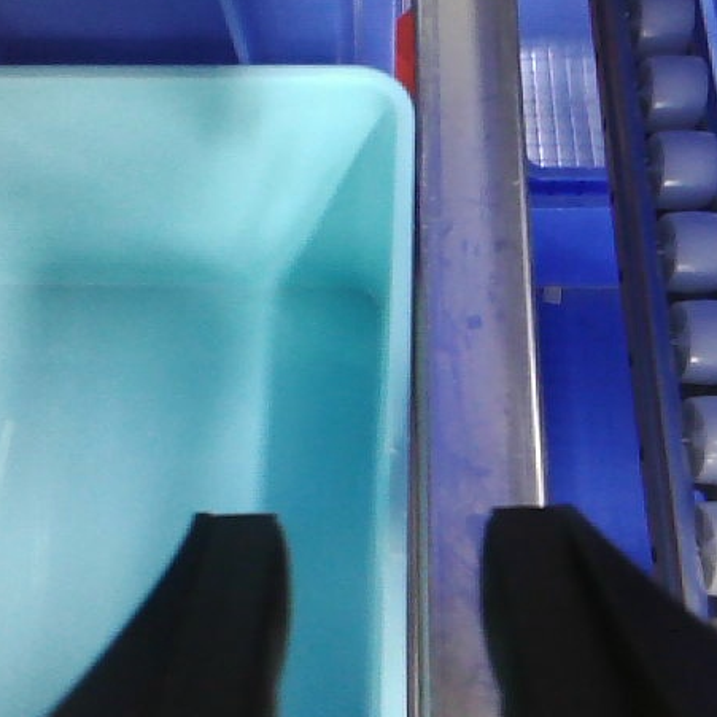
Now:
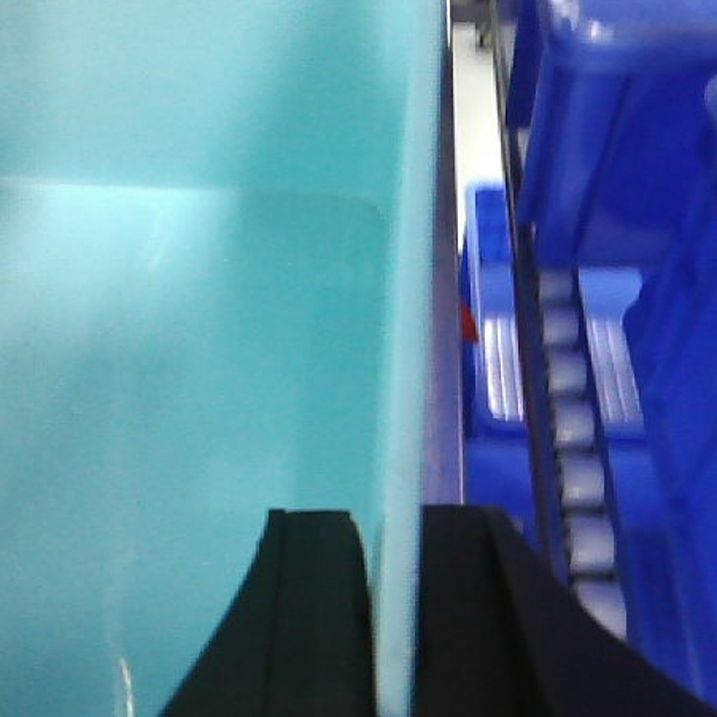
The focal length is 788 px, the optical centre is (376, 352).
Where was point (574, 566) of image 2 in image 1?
[688, 376]
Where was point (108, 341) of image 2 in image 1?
out of view
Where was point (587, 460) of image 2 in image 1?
[707, 218]
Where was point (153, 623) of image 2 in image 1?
out of view
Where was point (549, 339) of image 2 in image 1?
[647, 34]
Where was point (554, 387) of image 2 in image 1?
[654, 109]
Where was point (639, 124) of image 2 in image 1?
out of view
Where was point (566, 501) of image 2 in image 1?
[675, 281]
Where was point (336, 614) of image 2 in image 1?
on the gripper
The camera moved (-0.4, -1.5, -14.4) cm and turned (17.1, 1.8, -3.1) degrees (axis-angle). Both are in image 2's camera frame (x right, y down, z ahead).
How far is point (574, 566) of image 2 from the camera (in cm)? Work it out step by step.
Same point in image 1: (688, 376)
Lens distortion: small
With the camera's turn undone = (688, 376) rotated by (-17.1, -1.8, 3.1) degrees = (669, 637)
Parallax in x = 669 - 574 = 95 px
Pixels from centre = 669 - 376 = 293 px
Depth = (focal length · move right - pixels from centre · move ahead) / parallax = (788 · (-0.4) - 293 · (-14.4)) / 95 = (-315.2 - (-4219.2)) / 95 = 3904 / 95 = 41.1 cm
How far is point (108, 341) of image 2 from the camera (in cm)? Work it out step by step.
Same point in image 1: out of view, so can't triangulate
Depth ≈ 21.0 cm
